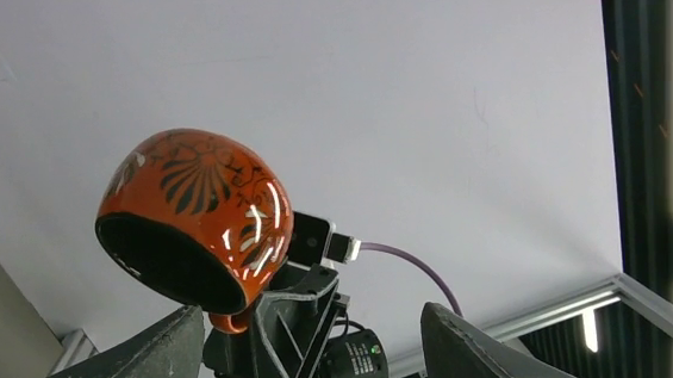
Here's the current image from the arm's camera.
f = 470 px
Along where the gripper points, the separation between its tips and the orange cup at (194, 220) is 4 centimeters.
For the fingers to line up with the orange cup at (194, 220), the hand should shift 4 centimeters to the left.
